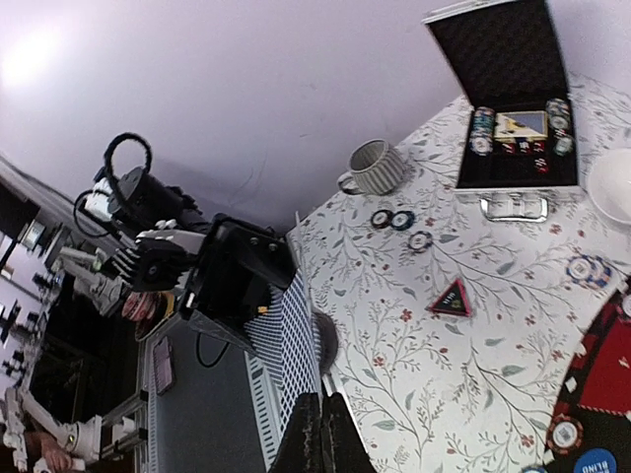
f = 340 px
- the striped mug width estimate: 12.2 centimeters
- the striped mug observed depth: 57.9 centimeters
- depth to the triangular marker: 42.8 centimeters
